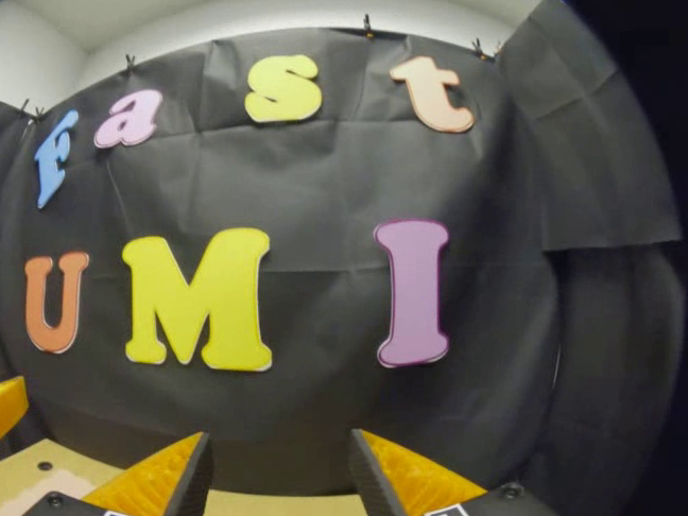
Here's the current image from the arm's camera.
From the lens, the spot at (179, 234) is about 732 millimetres away.
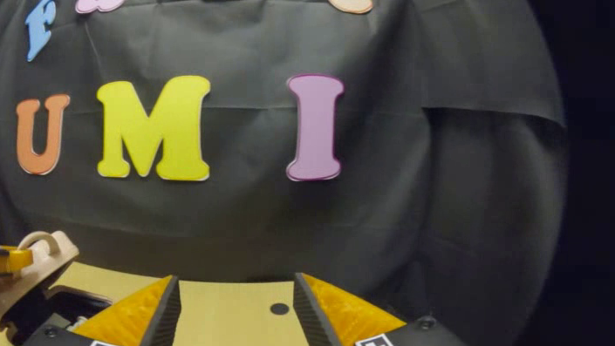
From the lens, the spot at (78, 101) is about 650 millimetres away.
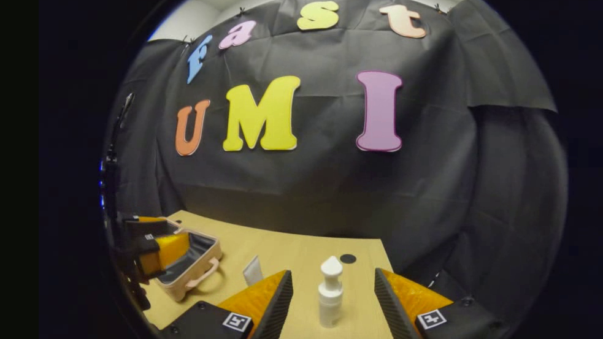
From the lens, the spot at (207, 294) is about 421 millimetres away.
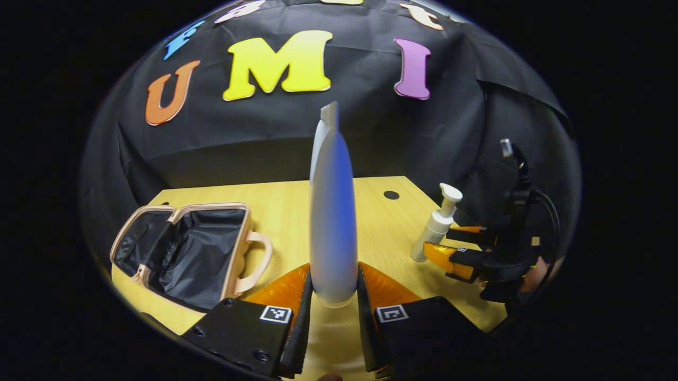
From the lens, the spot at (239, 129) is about 410 millimetres away.
